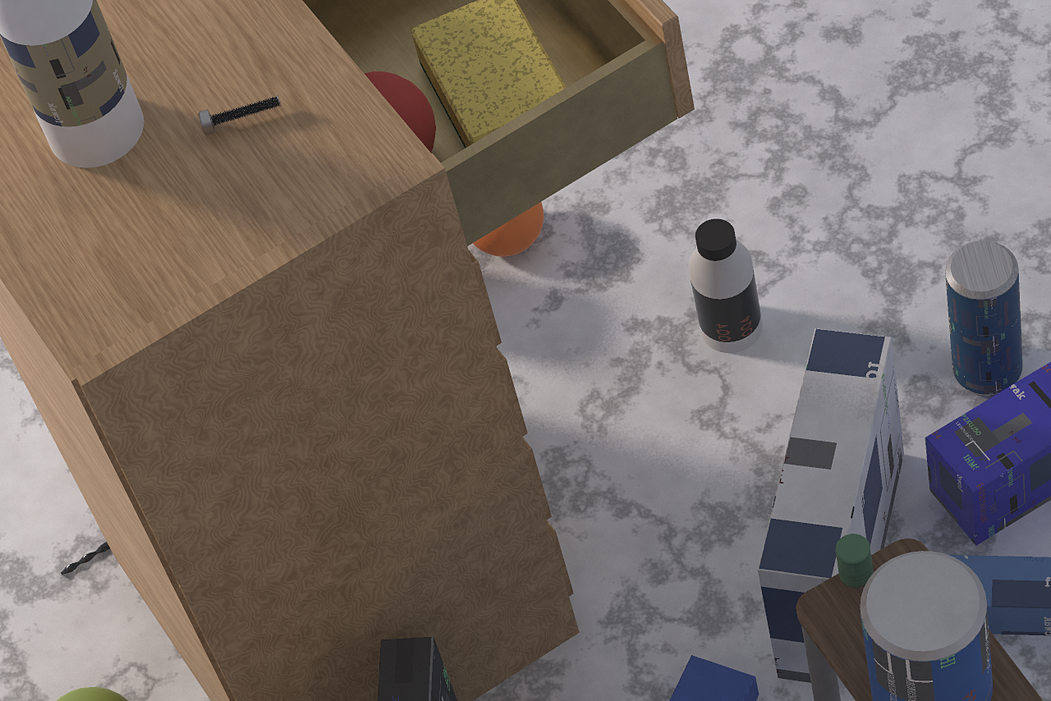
Depth-wise, the bottle located at x=724, y=288 or the bolt located at x=235, y=114: which comes first?
Answer:
The bolt.
How much deeper does point x=1017, y=526 sit in the image than point x=176, y=251? No need to be exact.
Answer:
Approx. 0.5 m.
Estimate how far from the lens the can located at x=984, y=317 is. No need to be exact.
Answer:
Approx. 2.2 m.
